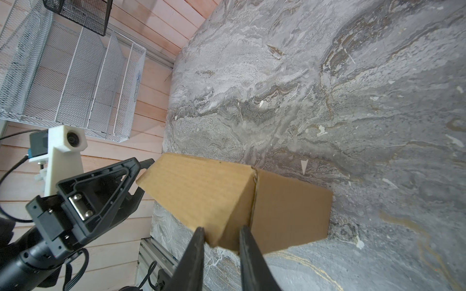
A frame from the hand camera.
Q: Along the direction of approach, how far does the box located at (289, 209) lie ahead of the tips? Measure in millimeters.
A: 29 mm from the fingertips.
Q: need to line the fingers up with the box located at (289, 209), which way, left or right?
A: For the box located at (289, 209), it's right.
